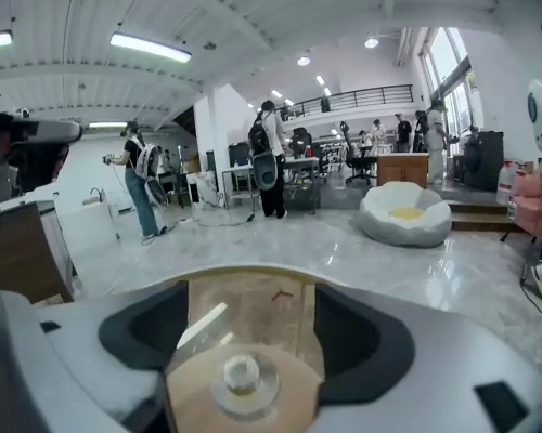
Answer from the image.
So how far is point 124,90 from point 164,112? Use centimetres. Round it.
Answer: Around 160 cm.
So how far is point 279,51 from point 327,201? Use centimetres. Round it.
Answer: Around 268 cm.
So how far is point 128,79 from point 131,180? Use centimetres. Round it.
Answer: Around 208 cm.
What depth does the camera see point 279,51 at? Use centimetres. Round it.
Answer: Around 199 cm.
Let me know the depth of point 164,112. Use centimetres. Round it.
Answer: Around 357 cm.
